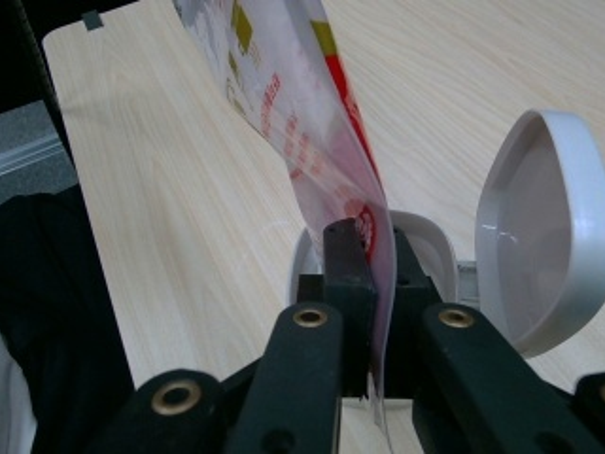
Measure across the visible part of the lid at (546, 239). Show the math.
Physical size ~ 7.2 cm
Opposite edges: (534, 111), (556, 343)
Size in pixels = sqrt((556 - 534)**2 + (343 - 111)**2) = 233 px
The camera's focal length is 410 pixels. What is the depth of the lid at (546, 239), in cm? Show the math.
Distance from the camera = focal length * physical size / size in pixels = 410 * 7.2 / 233 = 12.7 cm
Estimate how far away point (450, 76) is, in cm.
40.9
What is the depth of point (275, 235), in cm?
32.2
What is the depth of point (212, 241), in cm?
32.4
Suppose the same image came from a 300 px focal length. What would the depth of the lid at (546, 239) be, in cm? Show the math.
Distance from the camera = focal length * physical size / size in pixels = 300 * 7.2 / 233 = 9.3 cm
